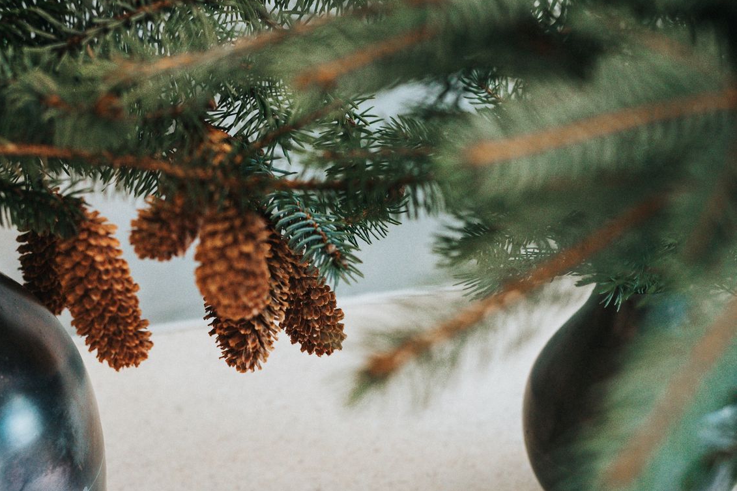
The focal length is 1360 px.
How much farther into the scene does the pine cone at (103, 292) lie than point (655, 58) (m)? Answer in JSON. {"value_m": 0.136}
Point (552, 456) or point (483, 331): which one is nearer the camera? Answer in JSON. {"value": "point (483, 331)"}
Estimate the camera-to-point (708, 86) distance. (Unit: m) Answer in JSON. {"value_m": 0.468}
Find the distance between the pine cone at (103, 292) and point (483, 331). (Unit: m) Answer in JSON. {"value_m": 0.188}
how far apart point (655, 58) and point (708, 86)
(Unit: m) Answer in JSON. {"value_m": 0.021}
